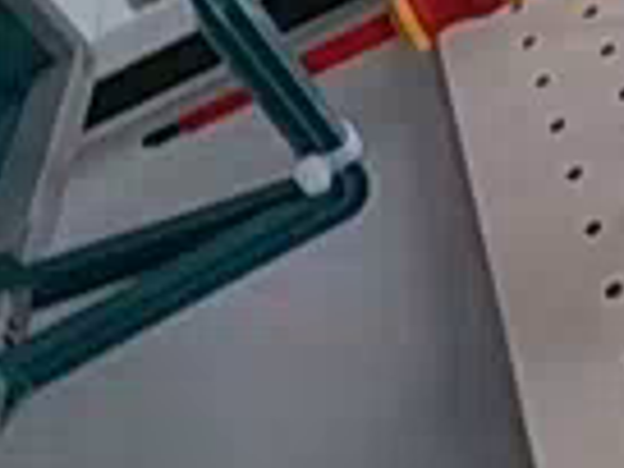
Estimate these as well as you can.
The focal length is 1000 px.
Q1. Is the gap between the camera and the surface at (94, 231) smaller than 700 mm? (Y/N)
A1. Y

Q2. Which is closer: the surface at (484, 451), the surface at (149, 360)? Tell me briefly.
A2. The surface at (484, 451) sits closer.

Q3. camera to the surface at (612, 378) distance pls
Roughly is fine. Tell me briefly.
A3. Somewhere near 289 mm.

Q4. Need depth of the surface at (617, 162) from the camera. Roughly is fine. Tell me briefly.
A4. It's 342 mm away.

Q5. does the camera sit more than 200 mm from the surface at (598, 98)
(Y/N)
A5. Y

